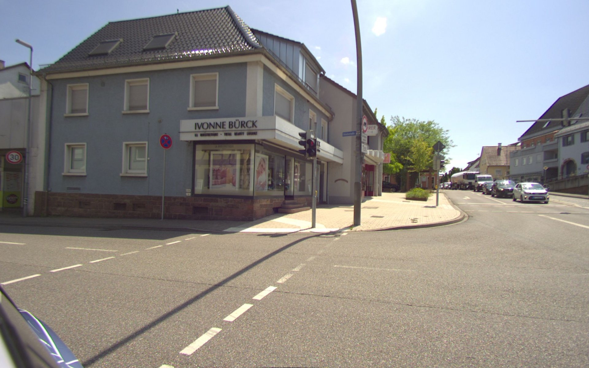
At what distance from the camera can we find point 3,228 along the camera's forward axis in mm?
11738

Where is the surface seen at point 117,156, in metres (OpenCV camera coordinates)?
(-7.68, -1.13, 13.60)

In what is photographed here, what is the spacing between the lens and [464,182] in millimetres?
53080

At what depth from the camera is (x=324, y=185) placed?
20.8m

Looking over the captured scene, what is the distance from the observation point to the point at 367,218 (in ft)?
40.5

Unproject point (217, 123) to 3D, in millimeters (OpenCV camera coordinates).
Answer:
(-2758, -2205, 11595)

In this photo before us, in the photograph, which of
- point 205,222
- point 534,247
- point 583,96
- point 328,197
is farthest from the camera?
point 583,96

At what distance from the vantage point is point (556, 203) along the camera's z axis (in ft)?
72.3

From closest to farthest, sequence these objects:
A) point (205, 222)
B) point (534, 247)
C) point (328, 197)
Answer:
point (534, 247), point (205, 222), point (328, 197)

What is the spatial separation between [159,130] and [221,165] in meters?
3.04

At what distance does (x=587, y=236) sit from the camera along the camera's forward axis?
8.70m

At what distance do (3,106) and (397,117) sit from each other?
41.9 metres

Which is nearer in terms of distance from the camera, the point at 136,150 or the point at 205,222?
the point at 205,222

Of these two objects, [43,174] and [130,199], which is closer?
[130,199]

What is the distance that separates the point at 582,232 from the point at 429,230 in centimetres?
465

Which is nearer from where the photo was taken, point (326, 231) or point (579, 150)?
point (326, 231)

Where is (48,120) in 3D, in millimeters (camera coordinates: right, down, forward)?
(-11610, -2912, 14749)

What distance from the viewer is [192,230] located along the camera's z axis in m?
10.0

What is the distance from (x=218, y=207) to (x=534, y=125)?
212ft

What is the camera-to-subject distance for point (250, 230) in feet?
33.2

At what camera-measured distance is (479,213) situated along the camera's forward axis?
51.9ft

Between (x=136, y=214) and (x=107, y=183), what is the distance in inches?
81.6

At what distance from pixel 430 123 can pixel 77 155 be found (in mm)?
40560
